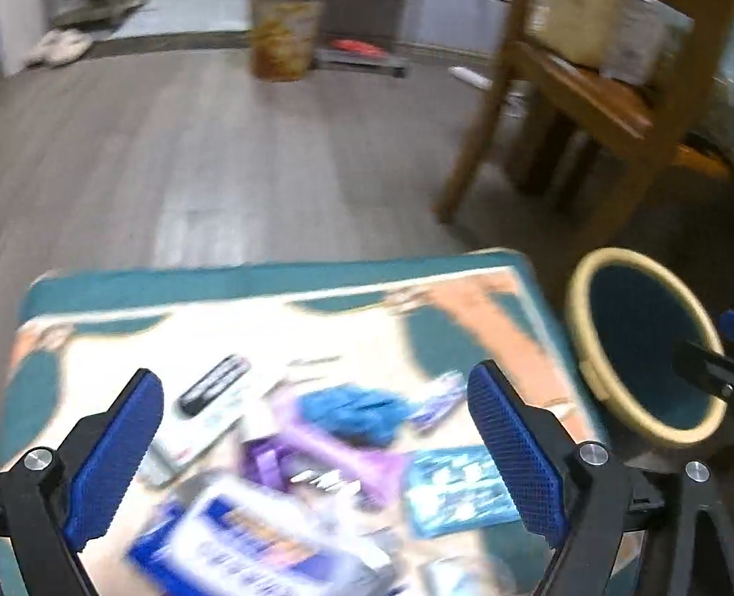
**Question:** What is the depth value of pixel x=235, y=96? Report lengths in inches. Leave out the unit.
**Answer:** 40.3

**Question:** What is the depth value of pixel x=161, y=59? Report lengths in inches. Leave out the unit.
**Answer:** 45.0

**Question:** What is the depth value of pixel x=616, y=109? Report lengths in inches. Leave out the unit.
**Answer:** 16.3

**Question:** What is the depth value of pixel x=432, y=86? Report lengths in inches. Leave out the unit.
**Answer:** 51.1

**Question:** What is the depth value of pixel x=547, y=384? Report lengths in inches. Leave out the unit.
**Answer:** 14.1

